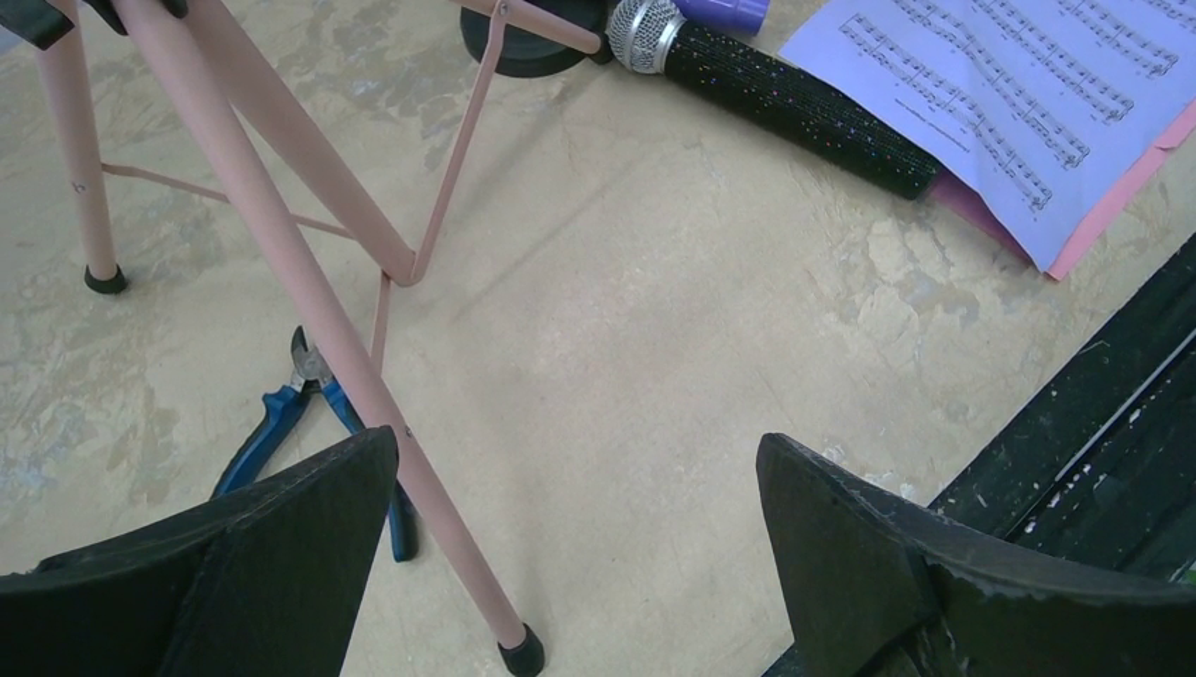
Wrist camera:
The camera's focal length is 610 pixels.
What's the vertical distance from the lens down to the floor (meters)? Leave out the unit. 0.35
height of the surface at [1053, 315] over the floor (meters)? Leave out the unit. 0.00
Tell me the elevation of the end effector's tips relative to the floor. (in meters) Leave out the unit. 0.20
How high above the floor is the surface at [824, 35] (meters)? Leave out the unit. 0.04
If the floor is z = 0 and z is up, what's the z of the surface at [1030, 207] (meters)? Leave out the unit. 0.02
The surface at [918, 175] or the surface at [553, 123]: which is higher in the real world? surface at [918, 175]
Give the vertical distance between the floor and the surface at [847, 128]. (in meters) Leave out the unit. 0.03
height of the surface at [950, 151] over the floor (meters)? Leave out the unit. 0.04
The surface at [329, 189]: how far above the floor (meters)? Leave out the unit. 0.13
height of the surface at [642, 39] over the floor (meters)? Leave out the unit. 0.04
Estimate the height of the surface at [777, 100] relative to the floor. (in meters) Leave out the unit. 0.03
